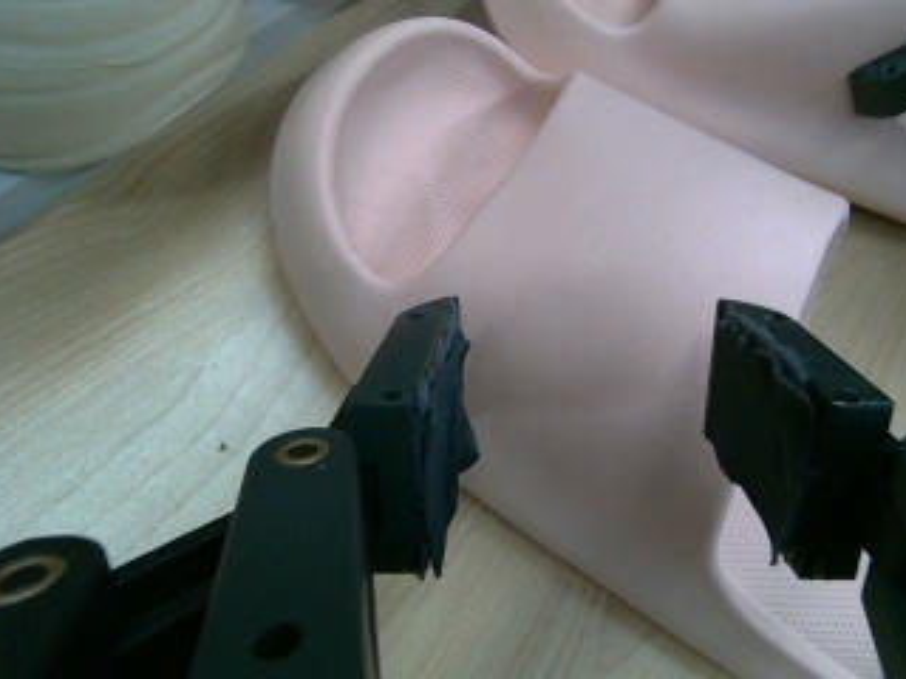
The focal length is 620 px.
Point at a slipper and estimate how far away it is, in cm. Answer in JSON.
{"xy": [564, 256], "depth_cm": 13.3}
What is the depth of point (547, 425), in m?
0.14
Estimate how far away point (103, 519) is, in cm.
13.5
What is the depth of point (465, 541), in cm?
16.2
